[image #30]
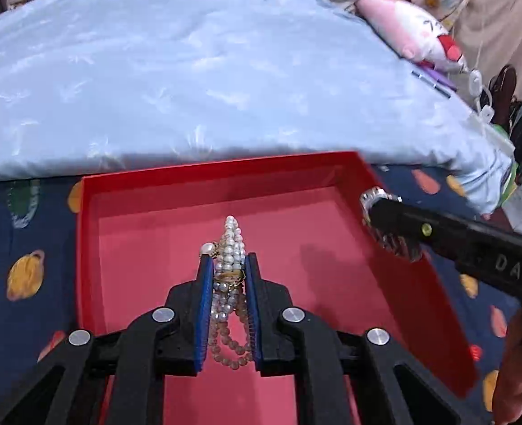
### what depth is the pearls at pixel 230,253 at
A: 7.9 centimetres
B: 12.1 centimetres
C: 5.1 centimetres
B

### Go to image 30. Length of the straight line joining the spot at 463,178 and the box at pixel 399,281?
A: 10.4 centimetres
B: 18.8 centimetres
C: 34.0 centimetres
C

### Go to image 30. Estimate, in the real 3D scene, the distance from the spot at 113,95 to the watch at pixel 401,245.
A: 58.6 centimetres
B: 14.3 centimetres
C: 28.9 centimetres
C

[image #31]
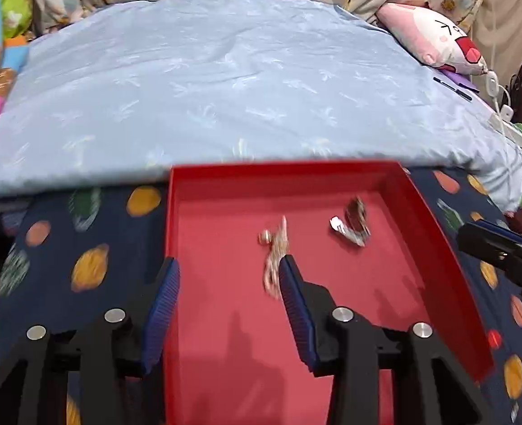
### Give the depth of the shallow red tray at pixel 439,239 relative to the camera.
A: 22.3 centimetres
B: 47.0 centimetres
A

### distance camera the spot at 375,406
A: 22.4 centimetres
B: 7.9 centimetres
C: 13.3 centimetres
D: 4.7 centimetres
D

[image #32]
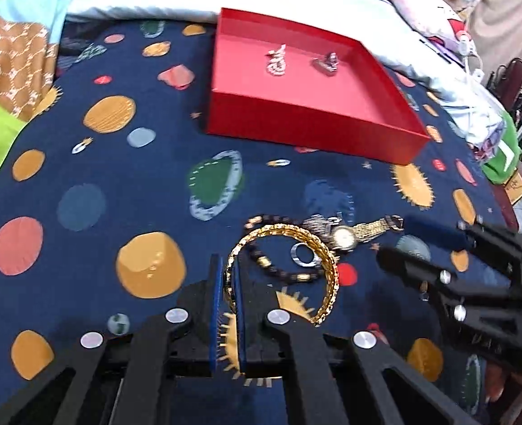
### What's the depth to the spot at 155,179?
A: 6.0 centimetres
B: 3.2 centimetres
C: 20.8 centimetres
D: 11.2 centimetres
C

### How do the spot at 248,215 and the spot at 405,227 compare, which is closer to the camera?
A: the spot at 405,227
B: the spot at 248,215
B

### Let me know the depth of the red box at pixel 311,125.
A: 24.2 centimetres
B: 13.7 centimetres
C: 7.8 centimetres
A

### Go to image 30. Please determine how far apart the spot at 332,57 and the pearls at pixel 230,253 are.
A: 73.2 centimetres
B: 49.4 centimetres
B

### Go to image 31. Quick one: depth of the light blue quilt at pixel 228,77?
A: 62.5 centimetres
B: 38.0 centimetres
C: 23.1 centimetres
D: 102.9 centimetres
B

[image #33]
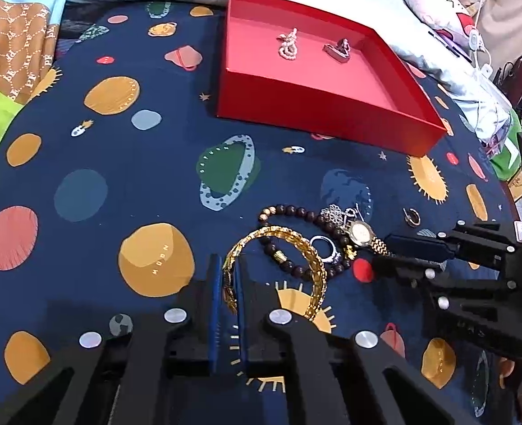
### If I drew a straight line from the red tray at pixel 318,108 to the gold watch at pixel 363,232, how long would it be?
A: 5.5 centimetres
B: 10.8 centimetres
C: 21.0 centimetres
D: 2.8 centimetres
B

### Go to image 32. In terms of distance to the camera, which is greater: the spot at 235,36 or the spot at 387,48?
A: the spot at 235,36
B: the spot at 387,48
B

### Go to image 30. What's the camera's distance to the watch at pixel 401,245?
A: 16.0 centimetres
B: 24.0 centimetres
A

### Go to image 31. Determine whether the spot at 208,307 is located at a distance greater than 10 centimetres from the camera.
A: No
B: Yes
B

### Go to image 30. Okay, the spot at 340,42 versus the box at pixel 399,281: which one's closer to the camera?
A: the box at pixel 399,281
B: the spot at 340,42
A

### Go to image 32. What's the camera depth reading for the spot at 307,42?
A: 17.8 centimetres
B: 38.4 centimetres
B

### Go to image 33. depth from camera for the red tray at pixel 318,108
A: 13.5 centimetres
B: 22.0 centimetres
B

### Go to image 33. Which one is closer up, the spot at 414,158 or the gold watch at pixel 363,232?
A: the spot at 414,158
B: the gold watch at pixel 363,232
B

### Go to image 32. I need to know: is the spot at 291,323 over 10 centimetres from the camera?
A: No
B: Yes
A

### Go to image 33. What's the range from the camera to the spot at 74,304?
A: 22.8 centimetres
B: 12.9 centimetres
B

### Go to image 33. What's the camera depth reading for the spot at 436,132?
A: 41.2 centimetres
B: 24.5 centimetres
B

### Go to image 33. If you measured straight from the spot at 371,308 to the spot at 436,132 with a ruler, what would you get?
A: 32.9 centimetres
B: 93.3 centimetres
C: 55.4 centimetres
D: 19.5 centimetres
D

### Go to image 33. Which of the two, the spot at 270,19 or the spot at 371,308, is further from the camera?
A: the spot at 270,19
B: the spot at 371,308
A

